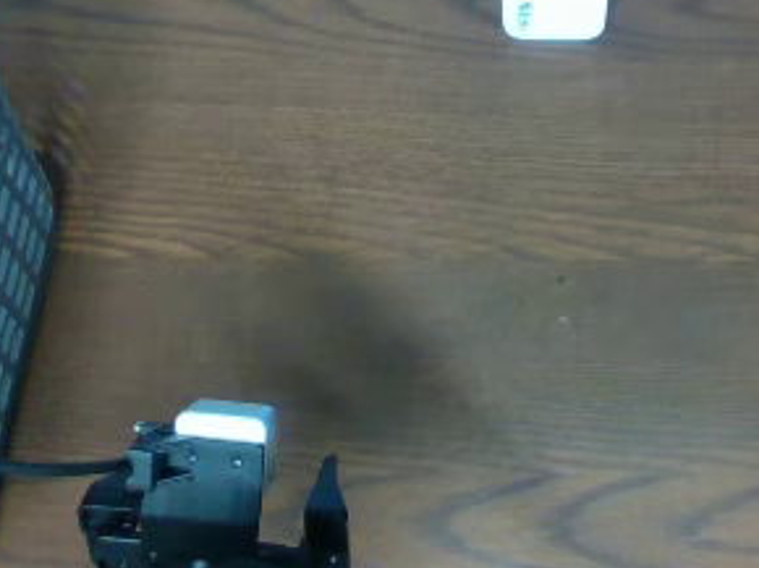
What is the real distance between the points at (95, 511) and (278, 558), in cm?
9.8
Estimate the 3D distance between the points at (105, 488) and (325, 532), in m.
0.108
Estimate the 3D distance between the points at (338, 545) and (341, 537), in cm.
0.6
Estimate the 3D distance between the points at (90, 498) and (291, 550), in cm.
10.4
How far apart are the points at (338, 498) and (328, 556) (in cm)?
2.9
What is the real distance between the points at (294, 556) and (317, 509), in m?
0.032
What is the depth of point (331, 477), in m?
0.626
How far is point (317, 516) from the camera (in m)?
0.583
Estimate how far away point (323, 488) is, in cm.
61.2
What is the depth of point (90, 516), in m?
0.586
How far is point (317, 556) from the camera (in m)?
0.590
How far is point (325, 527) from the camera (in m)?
0.587
